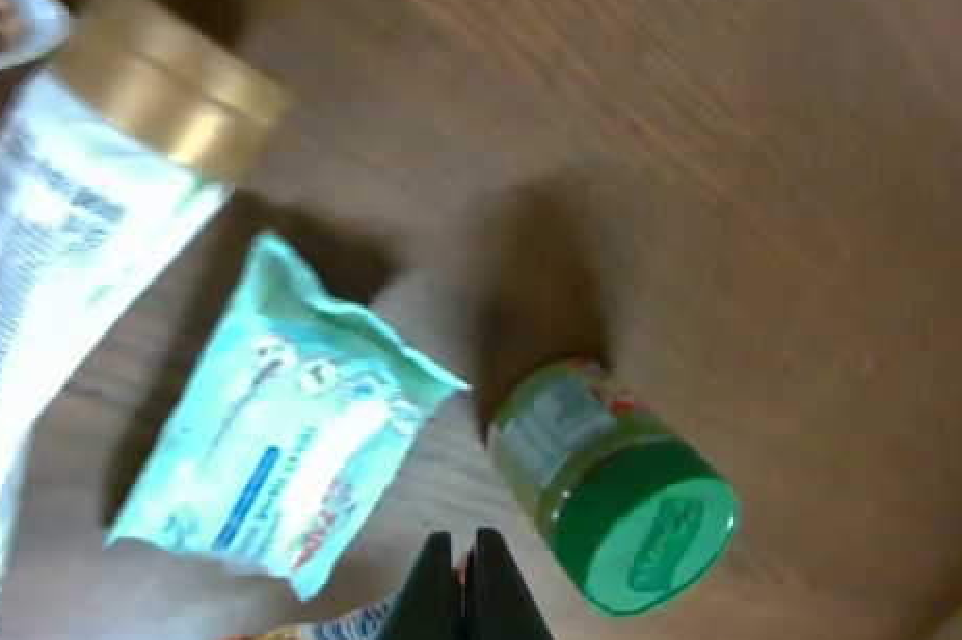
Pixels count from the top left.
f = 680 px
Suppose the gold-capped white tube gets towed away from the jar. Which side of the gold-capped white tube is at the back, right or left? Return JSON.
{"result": "right"}
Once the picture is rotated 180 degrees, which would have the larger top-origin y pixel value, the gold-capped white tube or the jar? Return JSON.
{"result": "the gold-capped white tube"}
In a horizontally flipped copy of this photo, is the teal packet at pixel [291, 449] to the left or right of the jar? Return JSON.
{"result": "right"}
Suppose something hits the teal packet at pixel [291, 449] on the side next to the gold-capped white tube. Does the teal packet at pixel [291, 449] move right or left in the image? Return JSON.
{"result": "right"}
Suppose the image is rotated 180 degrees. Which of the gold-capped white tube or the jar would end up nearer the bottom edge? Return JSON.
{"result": "the gold-capped white tube"}
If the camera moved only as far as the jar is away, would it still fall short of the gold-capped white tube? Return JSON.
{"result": "no"}
